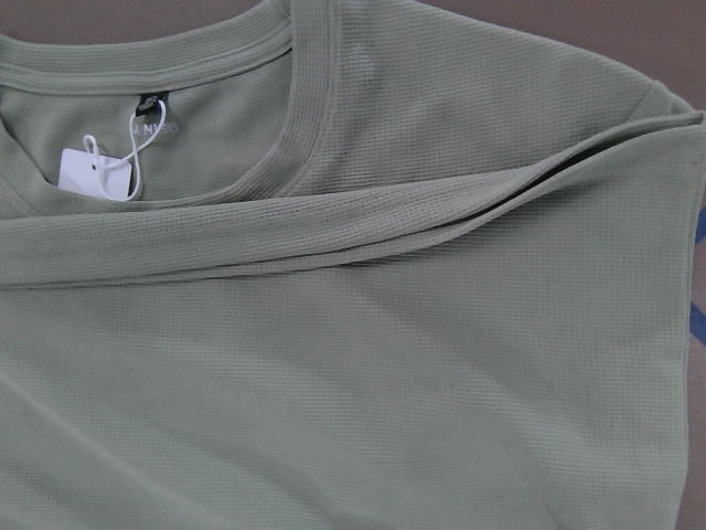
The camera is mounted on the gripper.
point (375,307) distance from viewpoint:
26 cm
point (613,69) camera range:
23 cm
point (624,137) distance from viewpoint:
23 cm
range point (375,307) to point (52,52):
21 cm
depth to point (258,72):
25 cm
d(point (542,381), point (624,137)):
12 cm
